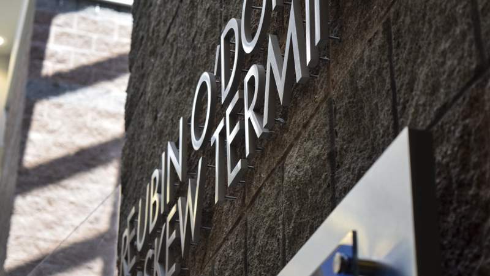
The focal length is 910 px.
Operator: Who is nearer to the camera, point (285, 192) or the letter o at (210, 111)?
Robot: That would be point (285, 192).
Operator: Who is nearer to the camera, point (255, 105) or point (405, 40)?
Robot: That would be point (405, 40).
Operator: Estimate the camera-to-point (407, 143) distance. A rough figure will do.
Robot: Its depth is about 1.8 metres.
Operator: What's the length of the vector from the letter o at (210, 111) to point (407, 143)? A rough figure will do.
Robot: The distance is about 1.2 metres.
